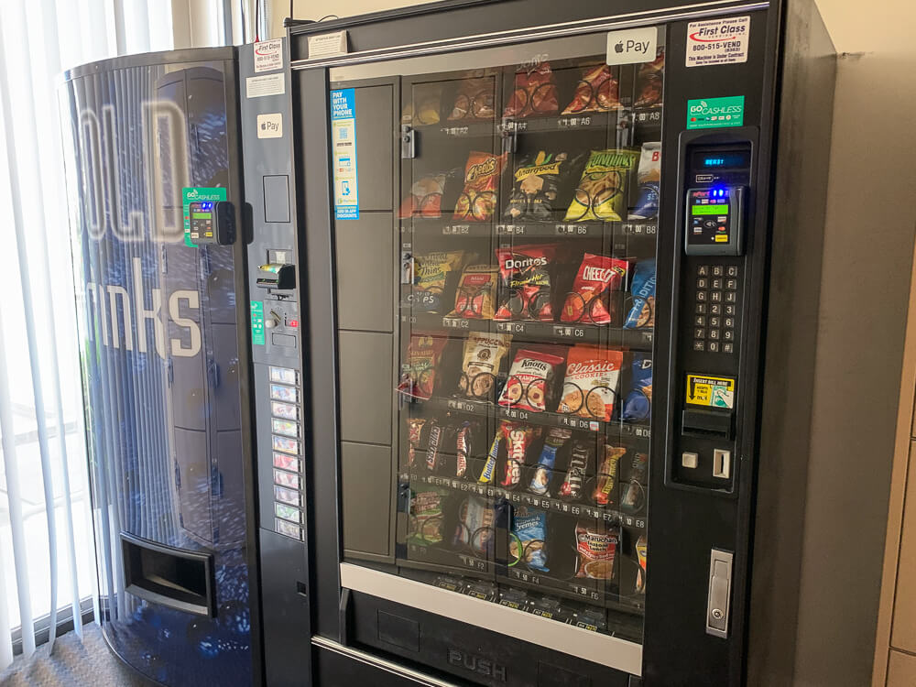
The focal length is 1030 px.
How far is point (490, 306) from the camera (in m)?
2.306
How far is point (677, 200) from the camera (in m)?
1.876
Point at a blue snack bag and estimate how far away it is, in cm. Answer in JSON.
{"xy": [642, 297], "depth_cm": 208.9}
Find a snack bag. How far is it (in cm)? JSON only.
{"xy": [648, 182], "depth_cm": 204.9}
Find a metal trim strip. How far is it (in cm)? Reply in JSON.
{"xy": [496, 618], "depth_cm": 221.3}
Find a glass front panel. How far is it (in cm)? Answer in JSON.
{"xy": [524, 324], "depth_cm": 216.3}
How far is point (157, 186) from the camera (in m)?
2.450
